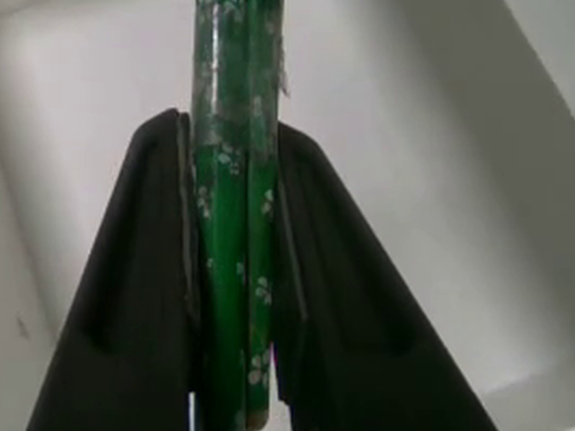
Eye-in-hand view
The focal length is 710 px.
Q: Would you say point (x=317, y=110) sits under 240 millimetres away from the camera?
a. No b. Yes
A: a.
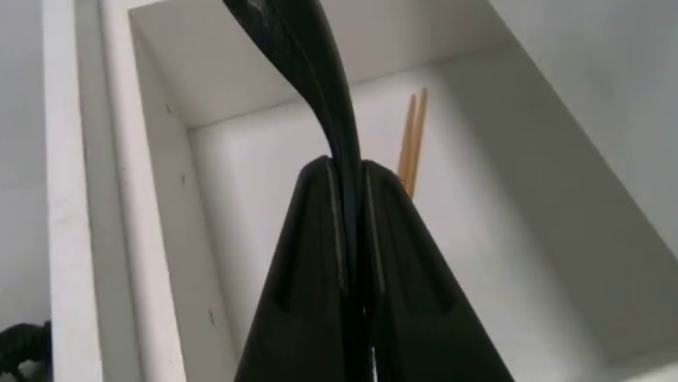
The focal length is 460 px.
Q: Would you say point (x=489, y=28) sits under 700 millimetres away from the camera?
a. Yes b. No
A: a.
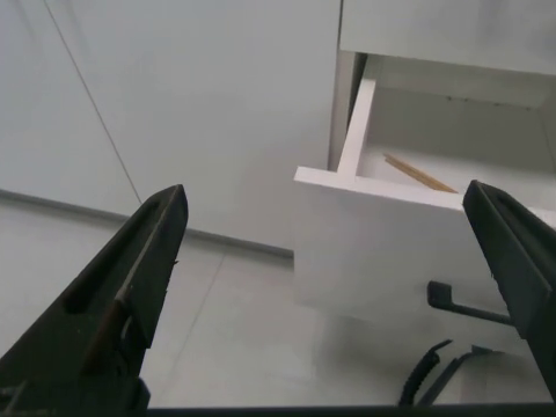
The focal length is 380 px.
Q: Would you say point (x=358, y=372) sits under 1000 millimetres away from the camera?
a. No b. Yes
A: b.
